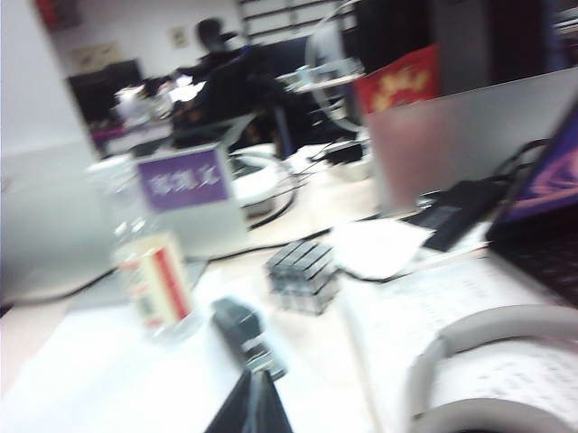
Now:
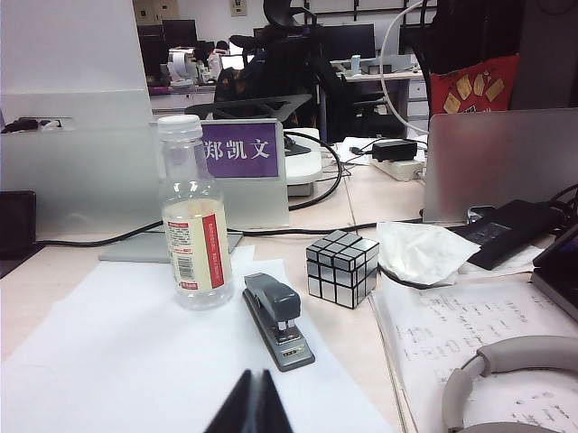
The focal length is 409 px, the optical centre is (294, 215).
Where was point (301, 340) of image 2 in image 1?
[270, 355]
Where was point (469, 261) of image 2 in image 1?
[426, 246]
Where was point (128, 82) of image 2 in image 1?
[64, 134]
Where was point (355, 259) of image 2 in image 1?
[309, 268]
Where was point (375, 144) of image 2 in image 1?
[325, 151]
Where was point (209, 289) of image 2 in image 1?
[176, 320]
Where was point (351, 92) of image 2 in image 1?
[304, 103]
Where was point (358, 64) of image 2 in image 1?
[306, 75]
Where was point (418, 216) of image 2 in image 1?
[376, 212]
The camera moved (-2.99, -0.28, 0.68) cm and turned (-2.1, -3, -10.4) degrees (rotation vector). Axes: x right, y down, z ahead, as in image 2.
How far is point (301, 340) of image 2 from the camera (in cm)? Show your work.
Same point in image 1: (270, 355)
Lens distortion: small
Corrected for the turn = (270, 355) rotated by (2.1, 3, 10.4) degrees = (268, 334)
Shift in x = 268 - 301 = -33 px
Pixels from centre = 268 - 294 = -26 px
Depth = (focal length * move right - pixels from centre * move ahead) / shift = (409 * (-2.99) - (-26) * 0.68) / (-33) = (-1222.91 - (-17.68)) / (-33) = -1205.23 / (-33) = 36.5 cm
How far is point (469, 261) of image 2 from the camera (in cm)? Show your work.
Same point in image 1: (426, 246)
Lens distortion: small
Corrected for the turn = (426, 246) rotated by (2.1, 3, 10.4) degrees = (443, 257)
Shift in x = 443 - 469 = -26 px
Pixels from centre = 443 - 294 = 149 px
Depth = (focal length * move right - pixels from centre * move ahead) / shift = (409 * (-2.99) - 149 * 0.68) / (-26) = (-1222.91 - 101.32) / (-26) = -1324.23 / (-26) = 50.9 cm
